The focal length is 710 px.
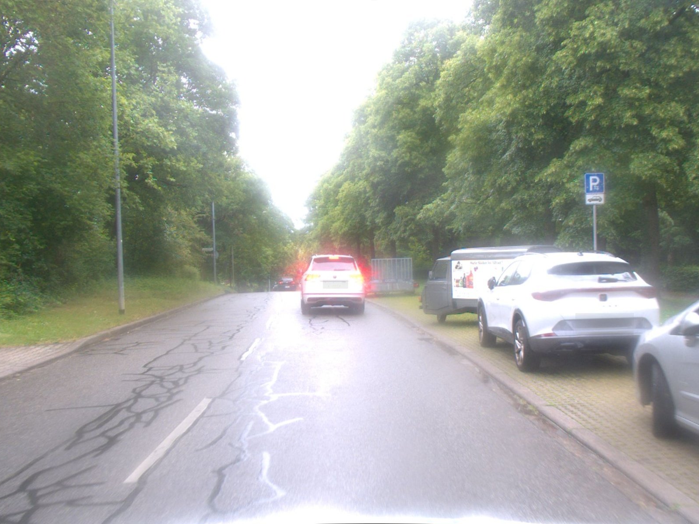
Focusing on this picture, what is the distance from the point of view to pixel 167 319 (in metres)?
21.5

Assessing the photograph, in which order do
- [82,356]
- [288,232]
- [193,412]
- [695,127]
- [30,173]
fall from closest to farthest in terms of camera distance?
1. [193,412]
2. [82,356]
3. [695,127]
4. [30,173]
5. [288,232]

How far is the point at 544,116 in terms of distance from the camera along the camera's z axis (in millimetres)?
17480

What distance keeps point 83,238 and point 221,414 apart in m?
15.4

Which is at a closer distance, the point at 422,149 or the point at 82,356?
the point at 82,356

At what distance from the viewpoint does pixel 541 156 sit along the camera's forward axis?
21.1 metres

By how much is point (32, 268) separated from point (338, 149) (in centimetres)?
3364

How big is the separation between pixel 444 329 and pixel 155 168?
19635 millimetres

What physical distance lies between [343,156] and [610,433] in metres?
46.5

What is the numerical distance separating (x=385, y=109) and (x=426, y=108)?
2483mm

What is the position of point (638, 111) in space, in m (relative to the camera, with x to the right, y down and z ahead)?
(6.60, -3.28, 15.89)

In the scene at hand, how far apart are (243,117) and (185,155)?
204 inches

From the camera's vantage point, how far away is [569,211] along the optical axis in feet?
56.5

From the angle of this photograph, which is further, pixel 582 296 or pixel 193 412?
pixel 582 296

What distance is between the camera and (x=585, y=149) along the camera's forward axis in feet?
54.6

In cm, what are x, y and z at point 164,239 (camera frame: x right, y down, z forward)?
(-954, -110, 3677)

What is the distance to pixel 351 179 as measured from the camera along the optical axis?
52.0 metres

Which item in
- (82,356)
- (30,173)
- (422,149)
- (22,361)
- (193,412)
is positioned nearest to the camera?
(193,412)

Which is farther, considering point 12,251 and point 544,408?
point 12,251

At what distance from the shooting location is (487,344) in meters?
12.1

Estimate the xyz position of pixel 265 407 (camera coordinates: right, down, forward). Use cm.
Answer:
(-87, 145, 741)

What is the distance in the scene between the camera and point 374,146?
1678 inches

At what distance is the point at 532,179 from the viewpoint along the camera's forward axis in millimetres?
18208
